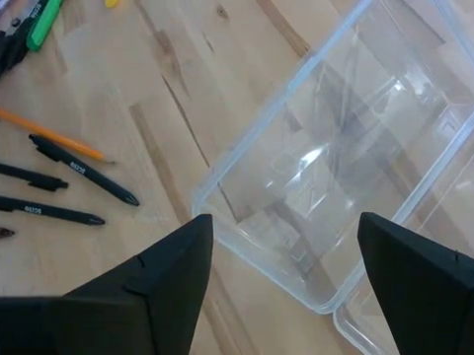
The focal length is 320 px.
(1) How far in the gripper's pointing direction does the dark pen at (x=48, y=148) lie beyond the fingertips? In inches, please.
Solution: 8.1
(2) sideways + vertical offset from gripper axis to the green pen at (x=41, y=26)
In inches, please. Use signs: + is left and up.
Solution: (10.1, 3.5)
(3) How far left or right should I steer the arm to line up with the dark pen at (x=48, y=148)? In inches, please. Positive means left.
Solution: 8.7
(4) How far does the TCP still need to travel forward to reach the level of the green pen at (x=41, y=26)? In inches, please.
Solution: 11.5
